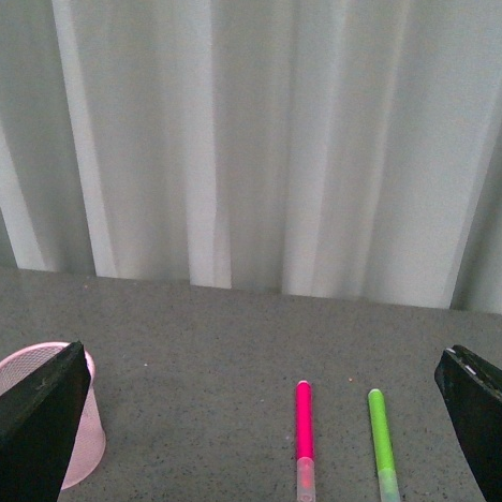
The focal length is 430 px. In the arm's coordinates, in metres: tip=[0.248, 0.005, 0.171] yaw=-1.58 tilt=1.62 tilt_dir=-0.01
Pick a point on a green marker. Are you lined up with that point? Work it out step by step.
Green marker: pixel (382, 451)
Going straight down, the gripper lands: below the image
Offset right in the image ≈ 0.131 m
Offset up in the image ≈ 0.189 m
Image right, in the arm's axes = (cos(yaw), sin(yaw)) = (cos(-1.58), sin(-1.58)) = (-0.009, -1.000)
Image up, in the arm's axes = (-sin(yaw), cos(yaw)) = (1.000, -0.009)
Move = offset right × image right + offset up × image up = 0.131 × (-0.009, -1.000) + 0.189 × (1.000, -0.009) = (0.188, -0.133) m
Goal = tip + move = (0.248, 0.005) + (0.188, -0.133) = (0.436, -0.128) m
Length of the move = √(0.188² + (-0.133)²) = 0.230 m
Lined up (within 0.02 m)? 0.230 ≥ 0.02, so no
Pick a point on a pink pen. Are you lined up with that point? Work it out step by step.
Pink pen: pixel (304, 440)
Going straight down, the gripper lands: below the image
Offset right in the image ≈ 0.061 m
Offset up in the image ≈ 0.204 m
Image right, in the arm's axes = (cos(yaw), sin(yaw)) = (cos(-1.58), sin(-1.58)) = (-0.009, -1.000)
Image up, in the arm's axes = (-sin(yaw), cos(yaw)) = (1.000, -0.009)
Move = offset right × image right + offset up × image up = 0.061 × (-0.009, -1.000) + 0.204 × (1.000, -0.009) = (0.203, -0.063) m
Goal = tip + move = (0.248, 0.005) + (0.203, -0.063) = (0.451, -0.058) m
Length of the move = √(0.203² + (-0.063)²) = 0.213 m
Lined up (within 0.02 m)? 0.213 ≥ 0.02, so no
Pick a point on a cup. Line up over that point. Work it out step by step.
Cup: pixel (91, 427)
Going straight down, the gripper lands: below the image
Offset right in the image ≈ -0.133 m
Offset up in the image ≈ 0.192 m
Image right, in the arm's axes = (cos(yaw), sin(yaw)) = (cos(-1.58), sin(-1.58)) = (-0.009, -1.000)
Image up, in the arm's axes = (-sin(yaw), cos(yaw)) = (1.000, -0.009)
Move = offset right × image right + offset up × image up = -0.133 × (-0.009, -1.000) + 0.192 × (1.000, -0.009) = (0.193, 0.131) m
Goal = tip + move = (0.248, 0.005) + (0.193, 0.131) = (0.441, 0.136) m
Length of the move = √(0.193² + 0.131²) = 0.233 m
Already lined up (within 0.02 m)? 0.233 ≥ 0.02, so no
